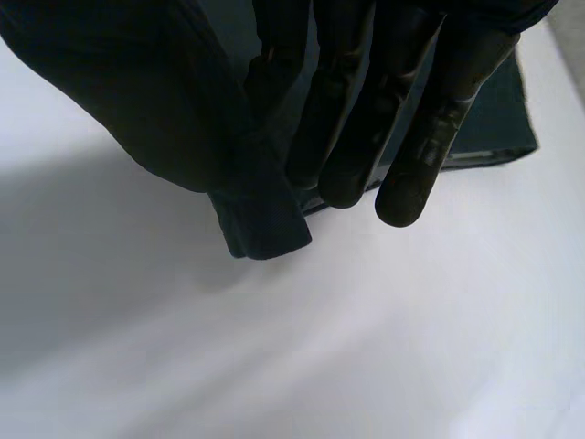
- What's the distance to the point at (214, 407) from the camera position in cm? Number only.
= 16.8
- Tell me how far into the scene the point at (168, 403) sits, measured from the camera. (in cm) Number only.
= 15.8
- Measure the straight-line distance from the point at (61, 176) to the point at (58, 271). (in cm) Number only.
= 4.2
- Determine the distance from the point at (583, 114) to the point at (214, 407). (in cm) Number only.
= 67.2
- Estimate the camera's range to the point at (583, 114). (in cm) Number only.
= 55.3
